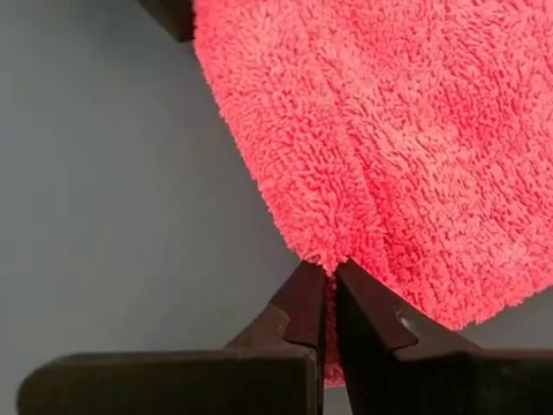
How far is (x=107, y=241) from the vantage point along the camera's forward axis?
0.483ft

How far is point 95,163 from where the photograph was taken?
0.156m

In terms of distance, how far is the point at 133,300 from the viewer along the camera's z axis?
0.140 metres

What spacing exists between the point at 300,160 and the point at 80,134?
10.5 centimetres

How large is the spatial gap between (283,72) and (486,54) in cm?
7.5

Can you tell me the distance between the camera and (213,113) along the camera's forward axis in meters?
0.155

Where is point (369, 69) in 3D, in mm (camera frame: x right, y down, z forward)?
(32, -48, 129)

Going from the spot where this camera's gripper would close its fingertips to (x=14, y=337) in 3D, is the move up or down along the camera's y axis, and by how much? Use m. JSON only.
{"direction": "down", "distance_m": 0.028}

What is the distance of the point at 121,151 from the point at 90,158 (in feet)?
0.044

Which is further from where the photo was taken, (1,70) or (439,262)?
(1,70)

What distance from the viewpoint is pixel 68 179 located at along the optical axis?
15.6 cm

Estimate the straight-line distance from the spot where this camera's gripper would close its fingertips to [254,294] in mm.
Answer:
37

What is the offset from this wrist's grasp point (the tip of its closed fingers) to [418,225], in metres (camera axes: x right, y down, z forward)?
(0.030, -0.015, 0.008)

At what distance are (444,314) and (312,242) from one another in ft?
0.161

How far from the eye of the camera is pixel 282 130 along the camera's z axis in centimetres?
11.3

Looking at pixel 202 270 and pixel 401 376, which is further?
pixel 202 270

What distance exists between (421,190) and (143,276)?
0.104 metres

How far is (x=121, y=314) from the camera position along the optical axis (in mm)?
140

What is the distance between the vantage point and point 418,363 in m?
0.047

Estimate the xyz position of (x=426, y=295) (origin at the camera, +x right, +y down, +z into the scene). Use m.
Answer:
(0.046, 0.027, 0.112)

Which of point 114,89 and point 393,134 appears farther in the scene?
point 114,89

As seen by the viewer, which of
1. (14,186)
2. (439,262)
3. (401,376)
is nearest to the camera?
(401,376)

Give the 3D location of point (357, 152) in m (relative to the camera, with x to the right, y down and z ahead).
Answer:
(0.026, -0.017, 0.118)

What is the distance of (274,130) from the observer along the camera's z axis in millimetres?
113

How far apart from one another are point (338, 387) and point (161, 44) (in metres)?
0.157

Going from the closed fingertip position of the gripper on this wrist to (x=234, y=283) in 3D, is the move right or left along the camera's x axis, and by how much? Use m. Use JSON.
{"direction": "left", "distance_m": 0.030}

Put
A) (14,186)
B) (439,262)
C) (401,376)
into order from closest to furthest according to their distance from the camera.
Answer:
1. (401,376)
2. (439,262)
3. (14,186)
